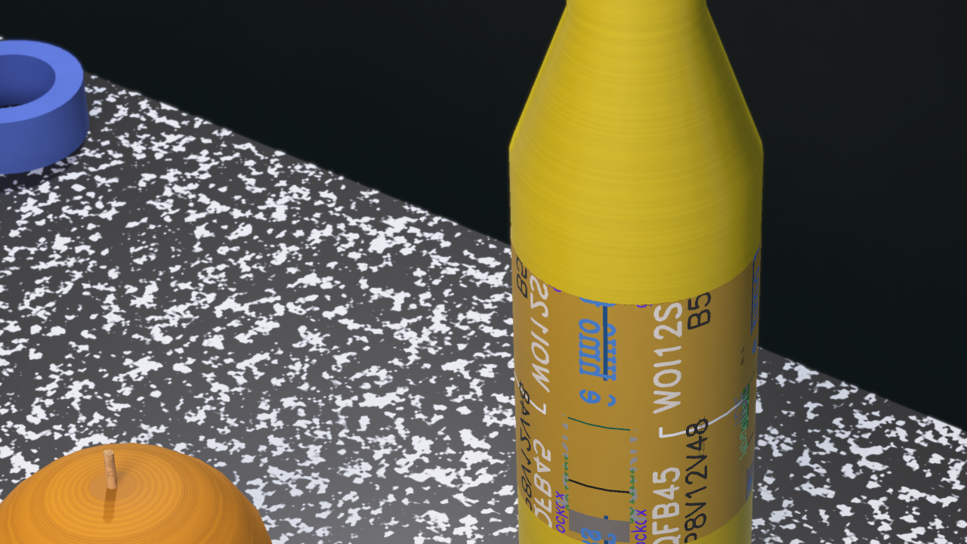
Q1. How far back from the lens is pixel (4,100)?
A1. Somewhere near 102.2 cm.

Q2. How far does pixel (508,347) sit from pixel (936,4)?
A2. Roughly 35.9 cm.

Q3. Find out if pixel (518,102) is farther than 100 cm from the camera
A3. Yes.

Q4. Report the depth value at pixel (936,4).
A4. Somewhere near 120.4 cm.

